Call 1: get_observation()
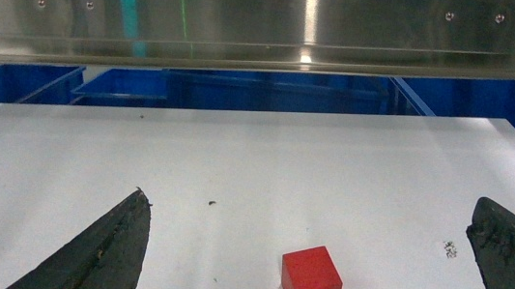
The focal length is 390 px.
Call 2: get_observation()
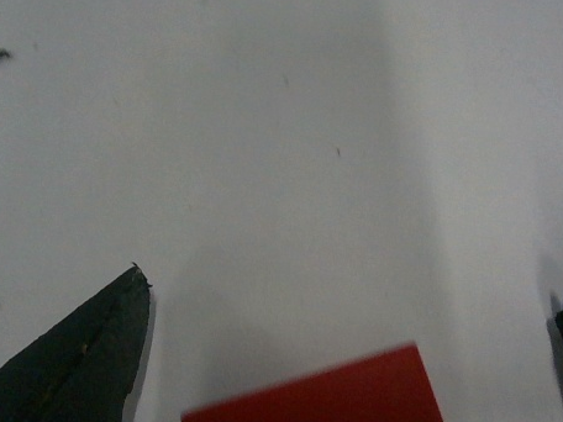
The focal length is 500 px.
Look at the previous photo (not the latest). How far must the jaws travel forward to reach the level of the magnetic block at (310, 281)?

I'd say 10.2 cm.

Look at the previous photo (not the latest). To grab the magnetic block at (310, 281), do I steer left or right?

Confirmed: right.

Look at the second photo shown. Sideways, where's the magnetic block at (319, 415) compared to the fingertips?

Best guess: 0.7 cm left.

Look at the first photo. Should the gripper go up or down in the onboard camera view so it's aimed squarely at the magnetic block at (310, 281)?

It has to go down to point at the magnetic block at (310, 281).

